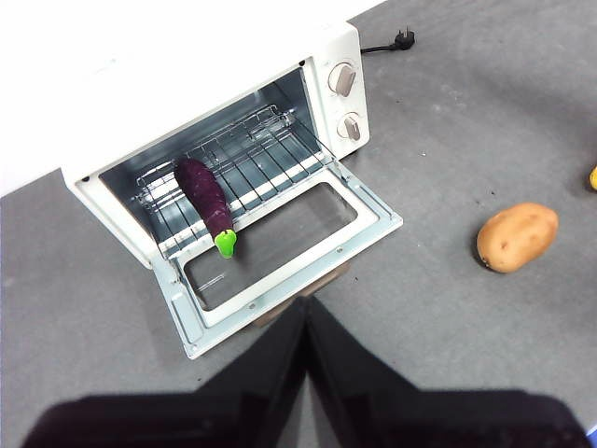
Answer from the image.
(1) If x increases rightward in the image, is the image x of the potato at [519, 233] minus the image x of the purple eggplant positive or negative?
Solution: positive
(2) Which direction, left or right, do you sweep the potato to get it closer to the gripper, as the camera sees it?
Solution: left
(3) Seen from the wrist camera, should the robot steer its gripper right or left to retreat from the purple eggplant?
Solution: right
